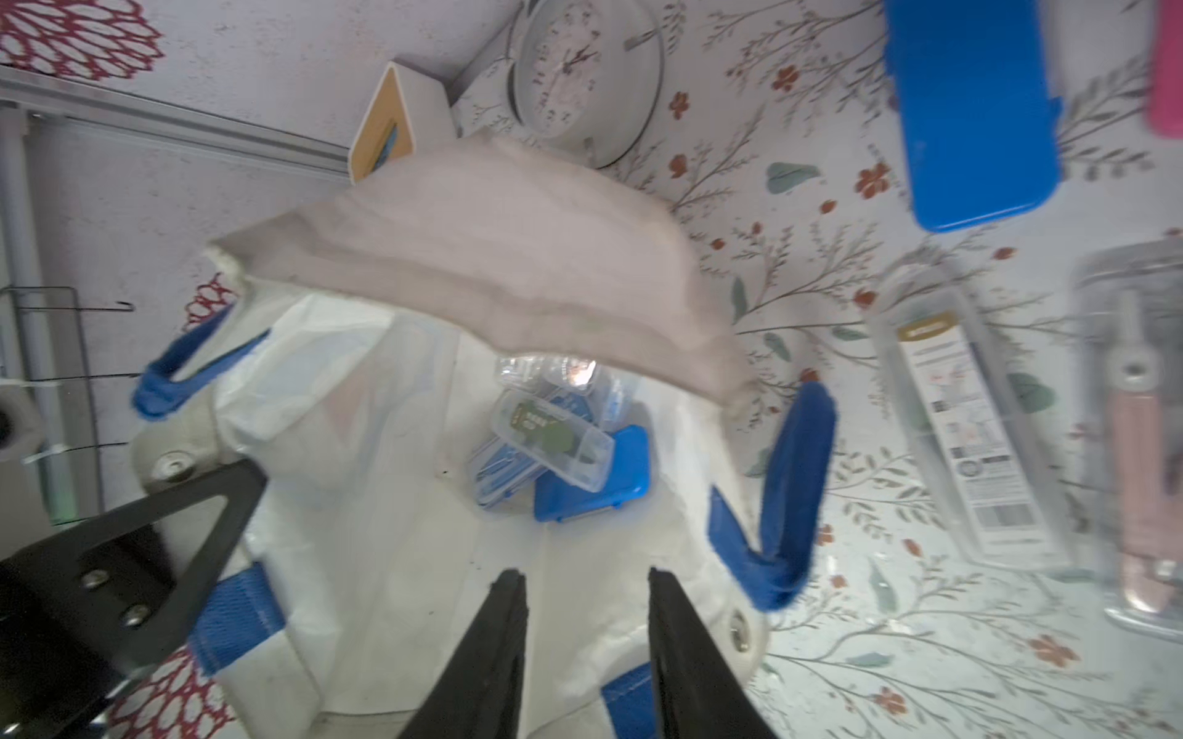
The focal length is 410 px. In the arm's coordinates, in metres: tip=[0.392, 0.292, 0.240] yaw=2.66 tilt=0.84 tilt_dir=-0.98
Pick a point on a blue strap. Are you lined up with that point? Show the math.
Blue strap: pixel (770, 571)
Where the gripper would land, going straight down: (745, 492)
Offset right in the image ≈ 0.012 m
Offset up in the image ≈ -0.022 m
Image right, in the arm's axes = (cos(yaw), sin(yaw)) = (cos(2.66), sin(2.66)) = (-0.886, 0.463)
Image up, in the arm's axes = (-sin(yaw), cos(yaw)) = (-0.463, -0.886)
Move = offset right × image right + offset up × image up = 0.012 × (-0.886, 0.463) + (-0.022) × (-0.463, -0.886) = (0.000, 0.025) m
New position = tip + move = (0.392, 0.292) + (0.000, 0.025) = (0.392, 0.317) m
Distance to move = √(0.000² + 0.025²) = 0.025 m
Lined up (within 0.02 m)? 0.025 ≥ 0.02, so no
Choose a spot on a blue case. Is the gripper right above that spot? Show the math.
Blue case: pixel (963, 55)
Where the gripper would land, going straight down: (745, 492)
Offset right in the image ≈ 0.044 m
Offset up in the image ≈ 0.177 m
Image right, in the arm's axes = (cos(yaw), sin(yaw)) = (cos(2.66), sin(2.66)) = (-0.886, 0.463)
Image up, in the arm's axes = (-sin(yaw), cos(yaw)) = (-0.463, -0.886)
Move = offset right × image right + offset up × image up = 0.044 × (-0.886, 0.463) + 0.177 × (-0.463, -0.886) = (-0.121, -0.136) m
New position = tip + move = (0.392, 0.292) + (-0.121, -0.136) = (0.271, 0.156) m
Distance to move = √((-0.121)² + (-0.136)²) = 0.182 m
Lined up (within 0.02 m)? 0.182 ≥ 0.02, so no
